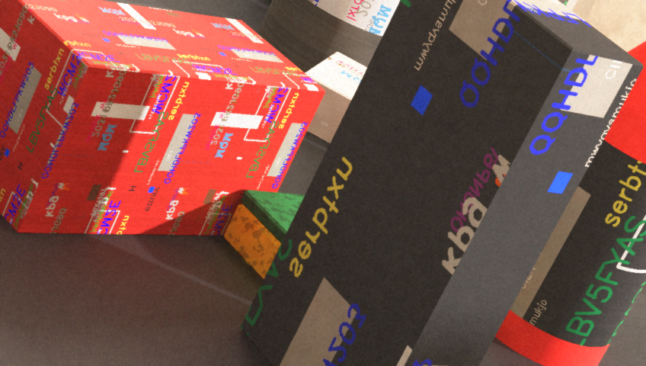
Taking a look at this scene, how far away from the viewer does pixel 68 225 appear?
2.250 ft

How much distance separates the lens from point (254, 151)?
733 mm

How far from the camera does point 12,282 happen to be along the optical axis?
2.084 feet

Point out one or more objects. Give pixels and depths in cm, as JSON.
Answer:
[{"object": "box", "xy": [140, 118], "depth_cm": 67.8}]

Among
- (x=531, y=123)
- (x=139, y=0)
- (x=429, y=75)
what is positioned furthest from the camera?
(x=139, y=0)

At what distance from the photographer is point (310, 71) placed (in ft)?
3.002

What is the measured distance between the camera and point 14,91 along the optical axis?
674 mm

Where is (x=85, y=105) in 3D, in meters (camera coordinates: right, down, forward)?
(-0.090, -0.029, 0.655)

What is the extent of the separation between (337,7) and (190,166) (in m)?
0.291

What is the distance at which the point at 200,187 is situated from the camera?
724mm

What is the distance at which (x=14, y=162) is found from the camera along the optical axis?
2.207 feet

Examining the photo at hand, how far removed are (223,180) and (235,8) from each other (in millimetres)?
341

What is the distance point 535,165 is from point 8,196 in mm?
212

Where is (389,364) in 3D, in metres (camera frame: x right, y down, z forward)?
(0.024, 0.064, 0.617)

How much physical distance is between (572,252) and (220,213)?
6.12 inches

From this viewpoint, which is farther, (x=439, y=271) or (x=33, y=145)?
(x=33, y=145)

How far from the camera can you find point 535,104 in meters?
0.577

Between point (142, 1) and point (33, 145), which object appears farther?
point (142, 1)
